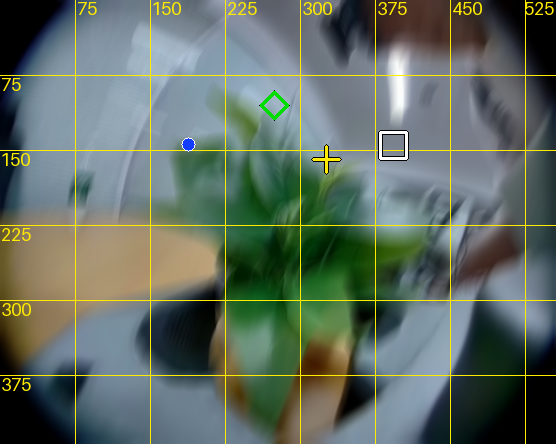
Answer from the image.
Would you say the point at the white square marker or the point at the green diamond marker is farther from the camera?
In this photo, of the point at the white square marker and the point at the green diamond marker, the more distant one is the point at the white square marker.
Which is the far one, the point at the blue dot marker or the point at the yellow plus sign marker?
In this photo, of the point at the blue dot marker and the point at the yellow plus sign marker, the more distant one is the point at the yellow plus sign marker.
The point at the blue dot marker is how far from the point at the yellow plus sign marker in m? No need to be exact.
The distance separating the point at the yellow plus sign marker and the point at the blue dot marker is roughly 2.4 m.
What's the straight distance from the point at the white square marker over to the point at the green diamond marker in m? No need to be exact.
Straight-line distance, the point at the white square marker to the point at the green diamond marker: 2.9 m.
